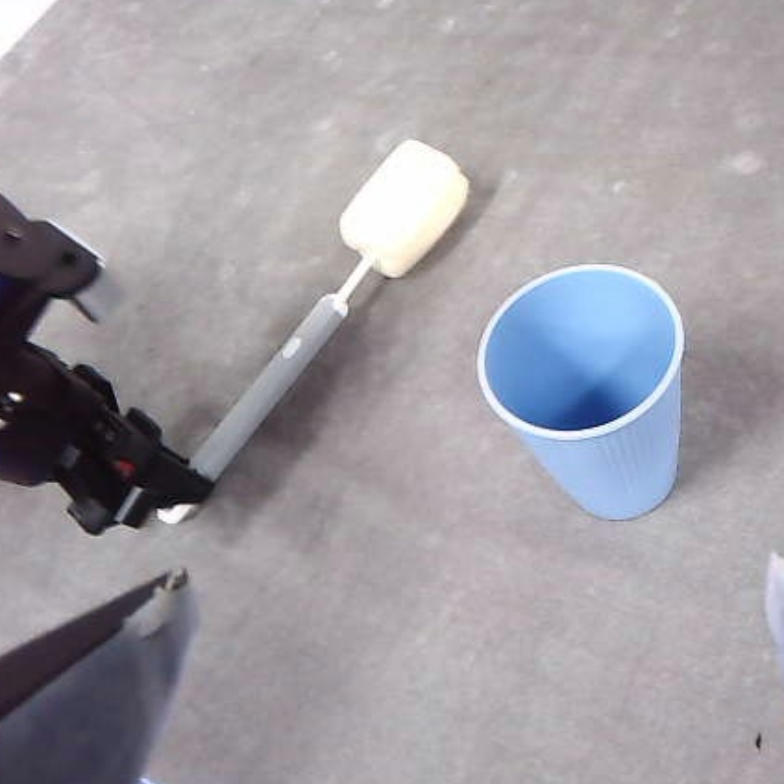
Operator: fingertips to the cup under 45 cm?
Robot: Yep
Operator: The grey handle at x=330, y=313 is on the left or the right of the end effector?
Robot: Left
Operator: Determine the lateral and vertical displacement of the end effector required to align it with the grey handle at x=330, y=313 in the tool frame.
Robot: Left: 9.5 cm / down: 4.3 cm
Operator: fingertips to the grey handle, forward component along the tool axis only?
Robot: 37.9 cm
